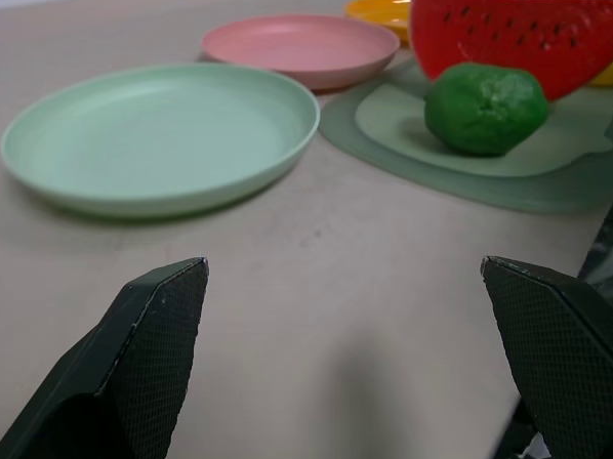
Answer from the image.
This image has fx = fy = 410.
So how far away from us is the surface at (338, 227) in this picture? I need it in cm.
~21.0 cm.
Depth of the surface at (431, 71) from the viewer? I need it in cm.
~31.2 cm.
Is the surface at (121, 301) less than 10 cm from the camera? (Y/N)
Y.
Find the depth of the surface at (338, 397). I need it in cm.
~13.6 cm.
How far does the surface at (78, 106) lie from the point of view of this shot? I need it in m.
~0.286 m.
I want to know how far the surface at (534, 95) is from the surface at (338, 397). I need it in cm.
~20.0 cm.
